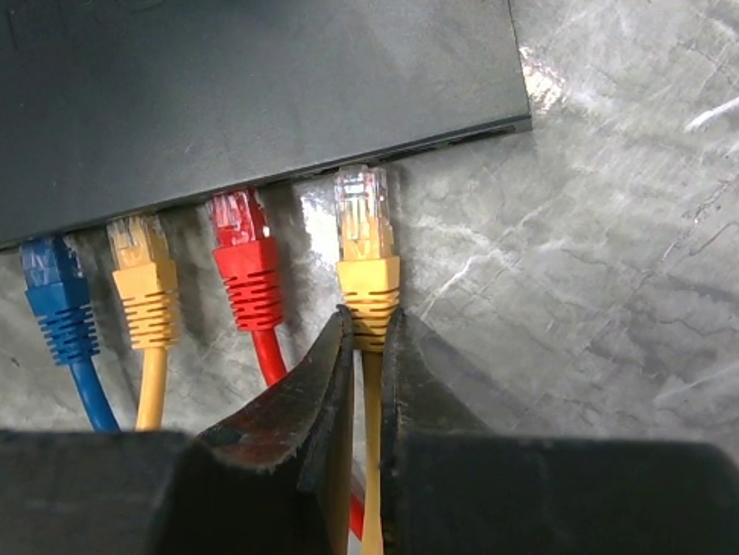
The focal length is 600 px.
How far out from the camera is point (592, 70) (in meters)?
0.133

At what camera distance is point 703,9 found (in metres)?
0.125

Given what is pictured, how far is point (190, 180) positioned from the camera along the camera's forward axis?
0.142m

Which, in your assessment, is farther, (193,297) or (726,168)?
(193,297)

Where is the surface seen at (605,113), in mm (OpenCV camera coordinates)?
(54, -38, 133)

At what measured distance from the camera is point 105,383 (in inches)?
7.14

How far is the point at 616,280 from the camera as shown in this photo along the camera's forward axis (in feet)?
0.451

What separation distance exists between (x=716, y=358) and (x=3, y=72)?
0.608ft

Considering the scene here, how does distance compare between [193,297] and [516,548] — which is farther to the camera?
[193,297]

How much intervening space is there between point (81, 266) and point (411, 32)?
11.0 cm

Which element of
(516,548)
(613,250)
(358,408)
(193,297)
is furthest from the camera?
(193,297)

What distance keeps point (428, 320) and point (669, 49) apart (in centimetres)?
8.4

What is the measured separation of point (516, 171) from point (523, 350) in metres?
0.044

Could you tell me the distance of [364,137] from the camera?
132 millimetres

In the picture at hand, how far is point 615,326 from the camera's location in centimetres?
13.9

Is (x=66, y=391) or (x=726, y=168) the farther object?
(x=66, y=391)

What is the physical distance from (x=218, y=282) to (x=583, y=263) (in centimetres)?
9.6

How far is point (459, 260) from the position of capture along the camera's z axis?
0.483ft

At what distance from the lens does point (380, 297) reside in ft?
0.470

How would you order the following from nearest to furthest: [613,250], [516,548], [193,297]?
[516,548] < [613,250] < [193,297]

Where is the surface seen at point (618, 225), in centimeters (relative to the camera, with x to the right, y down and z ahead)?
(5.8, -1.2, 13.6)

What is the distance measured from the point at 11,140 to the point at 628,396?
16.5 cm

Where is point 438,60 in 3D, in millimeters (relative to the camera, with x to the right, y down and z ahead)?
(15, -47, 127)
